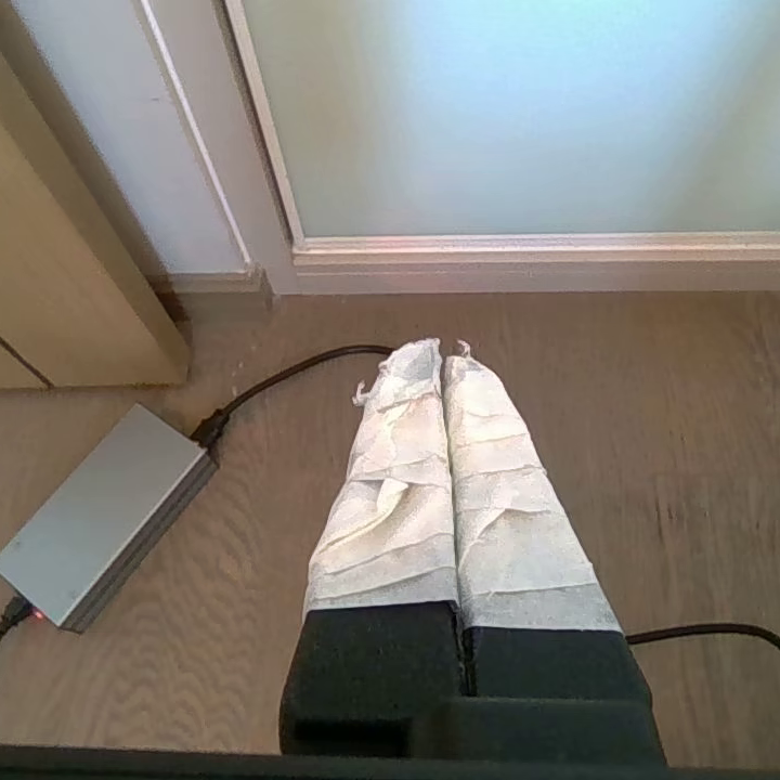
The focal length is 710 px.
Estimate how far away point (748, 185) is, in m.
0.697
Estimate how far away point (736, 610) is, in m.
0.682
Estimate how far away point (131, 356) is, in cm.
74.4
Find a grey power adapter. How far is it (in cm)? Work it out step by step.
Location: (103, 518)
Edges: (31, 604), (176, 430)
Size in pixels = √((176 - 31)² + (604 - 430)²) = 226 px
Actual size ≈ 21.8 cm
Depth = focal length · actual size / size in pixels = 710 · 21.8 / 226 = 68.5 cm
